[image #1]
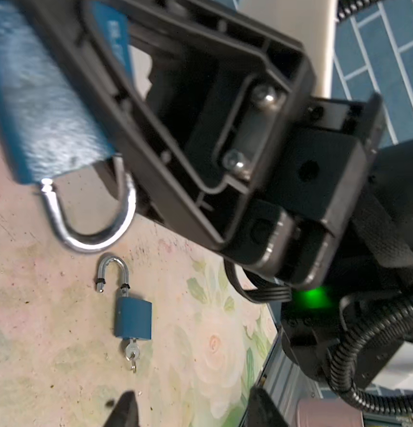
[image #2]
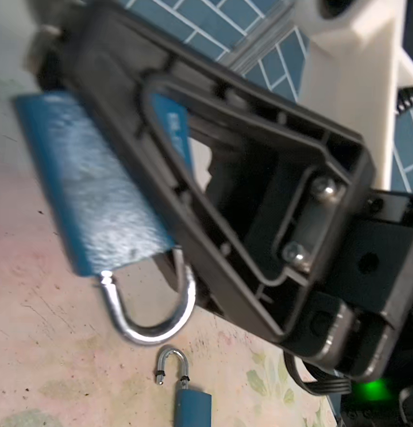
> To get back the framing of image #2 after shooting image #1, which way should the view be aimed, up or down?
up
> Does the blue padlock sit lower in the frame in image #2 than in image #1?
yes
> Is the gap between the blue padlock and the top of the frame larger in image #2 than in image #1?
yes
